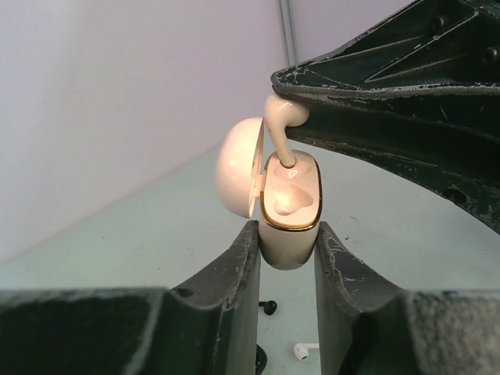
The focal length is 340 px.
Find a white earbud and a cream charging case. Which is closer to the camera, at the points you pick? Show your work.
White earbud: at (302, 347), depth: about 37.6 cm
Cream charging case: at (286, 187), depth: about 13.0 cm
Compare the depths: 13.0 < 37.6
Answer: cream charging case
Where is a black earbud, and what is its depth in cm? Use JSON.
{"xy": [270, 305], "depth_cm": 42.9}
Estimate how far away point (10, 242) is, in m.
0.58
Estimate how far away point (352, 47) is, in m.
0.14
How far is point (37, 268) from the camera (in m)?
0.56
